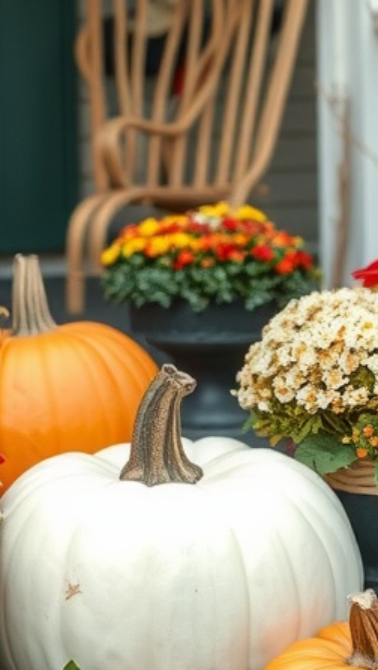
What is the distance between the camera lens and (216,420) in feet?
9.85

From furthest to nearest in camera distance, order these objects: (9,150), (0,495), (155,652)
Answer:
(9,150) → (0,495) → (155,652)

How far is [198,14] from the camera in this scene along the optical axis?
456 centimetres

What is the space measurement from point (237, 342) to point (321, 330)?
0.94 meters

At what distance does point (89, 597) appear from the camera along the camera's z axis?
1.87m

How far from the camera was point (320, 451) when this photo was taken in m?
2.07

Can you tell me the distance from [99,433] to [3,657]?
0.57m

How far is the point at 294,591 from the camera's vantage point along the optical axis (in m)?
1.92

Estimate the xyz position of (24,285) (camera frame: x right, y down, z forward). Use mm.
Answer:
(-253, -76, 2571)

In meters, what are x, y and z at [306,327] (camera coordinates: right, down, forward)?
(0.15, -0.01, 2.12)

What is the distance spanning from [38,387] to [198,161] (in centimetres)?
206

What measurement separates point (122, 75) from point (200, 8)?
290 mm

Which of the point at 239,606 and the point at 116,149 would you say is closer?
the point at 239,606

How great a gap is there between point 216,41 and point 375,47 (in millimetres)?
621

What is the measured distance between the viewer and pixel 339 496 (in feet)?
6.99

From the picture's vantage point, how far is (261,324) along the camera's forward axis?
2988mm

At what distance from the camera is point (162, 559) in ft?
6.10

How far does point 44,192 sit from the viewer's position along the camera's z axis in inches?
198

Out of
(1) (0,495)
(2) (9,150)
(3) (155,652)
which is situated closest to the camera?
(3) (155,652)

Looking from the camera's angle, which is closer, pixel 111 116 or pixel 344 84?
pixel 344 84

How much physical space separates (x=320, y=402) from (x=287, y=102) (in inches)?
139

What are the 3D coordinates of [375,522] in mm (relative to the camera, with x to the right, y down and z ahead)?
(231, 231, 2095)

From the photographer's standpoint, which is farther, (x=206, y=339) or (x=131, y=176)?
(x=131, y=176)
